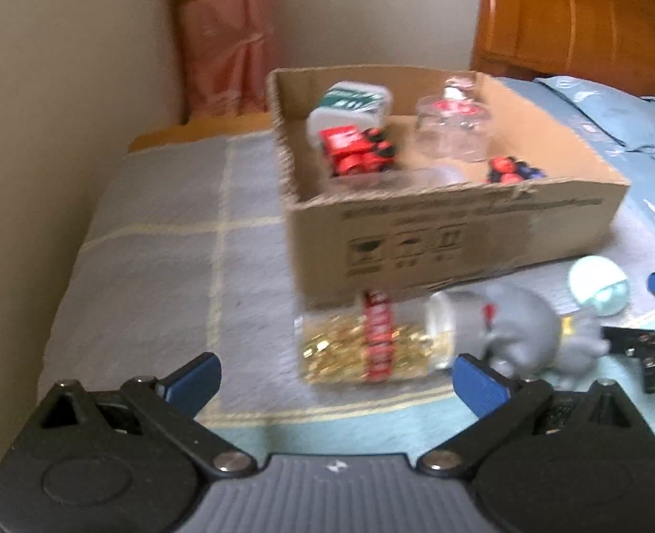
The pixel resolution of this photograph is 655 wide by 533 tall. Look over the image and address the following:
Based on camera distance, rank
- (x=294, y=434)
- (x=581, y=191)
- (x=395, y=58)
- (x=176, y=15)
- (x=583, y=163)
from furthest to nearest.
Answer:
(x=395, y=58), (x=176, y=15), (x=583, y=163), (x=581, y=191), (x=294, y=434)

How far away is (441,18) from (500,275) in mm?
1168

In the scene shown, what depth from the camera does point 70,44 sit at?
10.66 inches

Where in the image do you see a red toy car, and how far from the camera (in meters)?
(355, 151), 0.250 meters

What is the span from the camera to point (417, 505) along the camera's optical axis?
0.047m

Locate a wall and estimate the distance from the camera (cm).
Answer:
(54, 118), 27.0 cm

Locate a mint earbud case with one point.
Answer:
[597,281]

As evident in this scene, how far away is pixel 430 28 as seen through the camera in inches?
39.21

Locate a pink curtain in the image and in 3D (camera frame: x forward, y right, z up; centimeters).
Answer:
(221, 31), at (67.9, -25.1, 54.9)

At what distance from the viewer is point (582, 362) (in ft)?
0.512

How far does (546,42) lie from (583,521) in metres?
1.345

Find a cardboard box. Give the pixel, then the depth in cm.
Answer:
(456,237), 19.0 cm

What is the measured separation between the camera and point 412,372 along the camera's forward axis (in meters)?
0.158

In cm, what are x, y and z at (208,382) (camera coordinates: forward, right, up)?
(12.3, -4.4, -4.3)

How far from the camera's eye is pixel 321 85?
340mm

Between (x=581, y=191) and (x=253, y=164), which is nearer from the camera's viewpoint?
(x=581, y=191)

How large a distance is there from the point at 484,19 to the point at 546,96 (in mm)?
318

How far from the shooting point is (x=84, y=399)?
0.074 metres

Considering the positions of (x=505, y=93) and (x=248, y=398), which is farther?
(x=505, y=93)

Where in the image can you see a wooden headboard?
[581, 27]

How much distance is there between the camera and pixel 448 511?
0.045m

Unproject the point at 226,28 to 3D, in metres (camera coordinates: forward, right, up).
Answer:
(0.676, -0.239, 0.555)

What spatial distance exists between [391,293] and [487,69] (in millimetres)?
1107
